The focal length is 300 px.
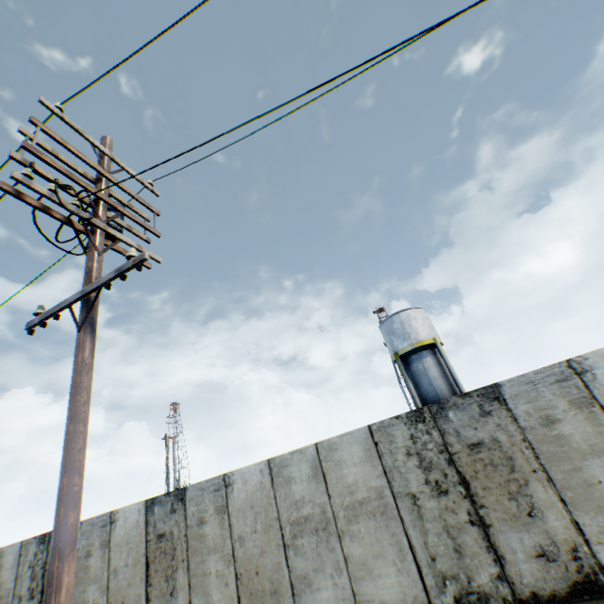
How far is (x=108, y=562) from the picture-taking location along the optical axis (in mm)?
7500

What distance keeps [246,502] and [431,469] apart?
3984mm

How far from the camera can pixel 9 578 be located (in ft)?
28.3

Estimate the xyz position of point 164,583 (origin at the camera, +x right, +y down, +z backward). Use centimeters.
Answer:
(-305, 627, -672)

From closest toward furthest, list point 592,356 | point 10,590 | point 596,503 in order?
point 596,503 → point 592,356 → point 10,590

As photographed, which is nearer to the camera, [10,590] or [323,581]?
[323,581]

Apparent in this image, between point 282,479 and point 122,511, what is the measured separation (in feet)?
15.7

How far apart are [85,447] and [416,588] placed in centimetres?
551

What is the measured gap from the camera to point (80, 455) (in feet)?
10.6

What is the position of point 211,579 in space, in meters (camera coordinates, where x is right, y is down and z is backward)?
(-1.89, 5.83, -6.33)

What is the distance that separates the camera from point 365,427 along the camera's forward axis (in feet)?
20.2

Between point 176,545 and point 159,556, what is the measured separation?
0.56 meters

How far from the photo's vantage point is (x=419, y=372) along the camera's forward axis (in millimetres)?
22734

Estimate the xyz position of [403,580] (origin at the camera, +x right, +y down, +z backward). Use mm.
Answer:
(1698, 4668, -5055)

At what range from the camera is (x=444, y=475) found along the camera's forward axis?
534 cm

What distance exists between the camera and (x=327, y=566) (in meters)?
5.57

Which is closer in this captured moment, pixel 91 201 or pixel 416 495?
pixel 91 201

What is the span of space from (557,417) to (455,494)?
83.9 inches

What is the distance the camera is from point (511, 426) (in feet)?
17.1

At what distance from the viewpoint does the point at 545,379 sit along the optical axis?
5246 millimetres

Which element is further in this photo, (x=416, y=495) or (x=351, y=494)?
(x=351, y=494)

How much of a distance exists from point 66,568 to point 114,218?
15.5 ft

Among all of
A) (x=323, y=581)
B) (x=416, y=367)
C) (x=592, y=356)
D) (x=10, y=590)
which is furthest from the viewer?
(x=416, y=367)
